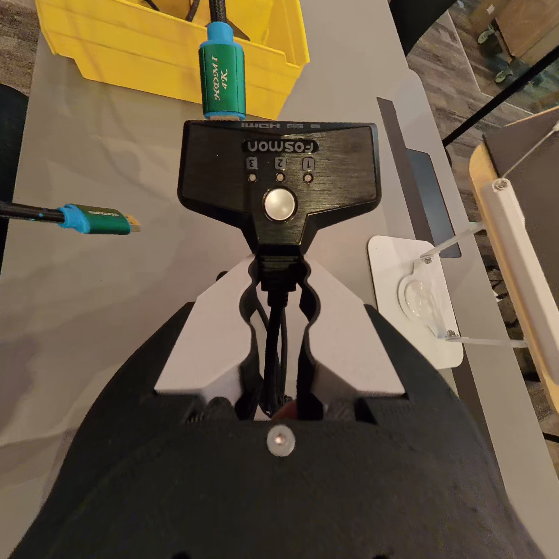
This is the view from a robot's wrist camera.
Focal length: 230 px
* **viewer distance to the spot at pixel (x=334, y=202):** 11.4 centimetres
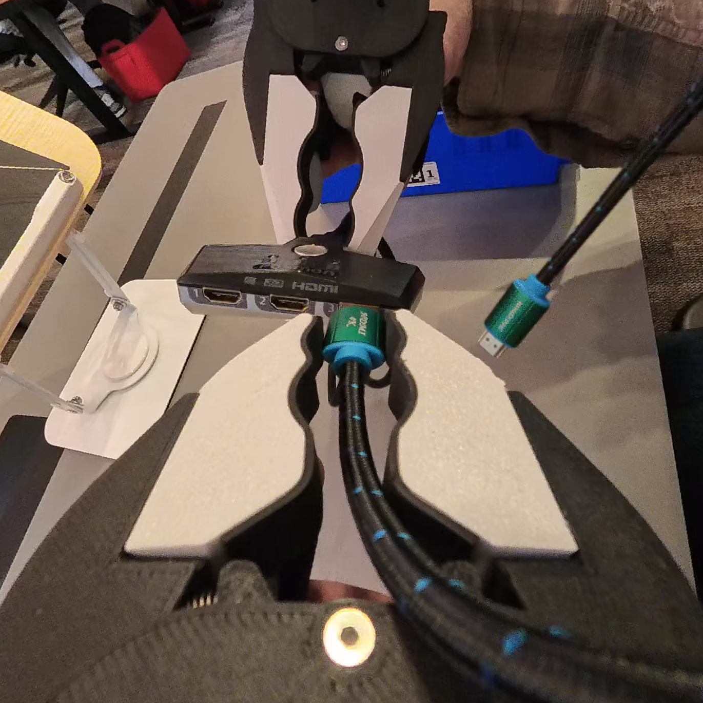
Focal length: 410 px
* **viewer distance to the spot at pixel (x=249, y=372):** 9.9 centimetres
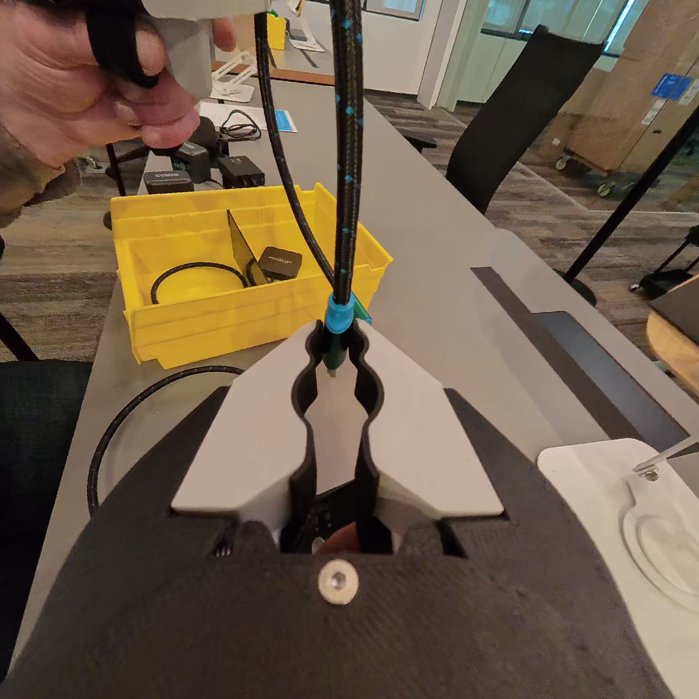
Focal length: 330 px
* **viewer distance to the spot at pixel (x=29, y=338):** 115.1 centimetres
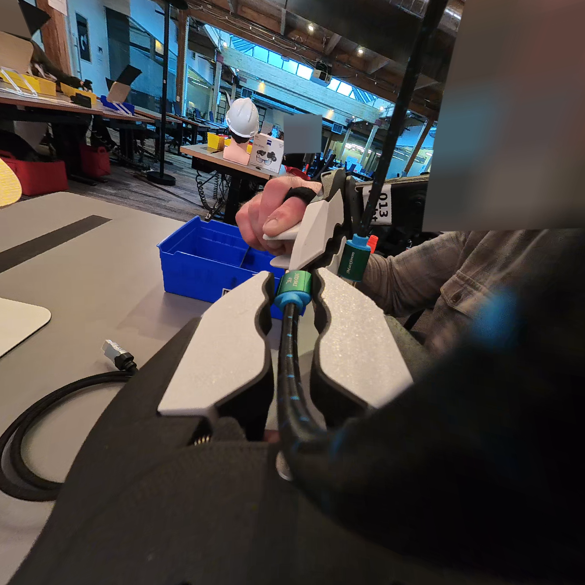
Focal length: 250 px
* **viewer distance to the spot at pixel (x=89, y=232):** 59.4 centimetres
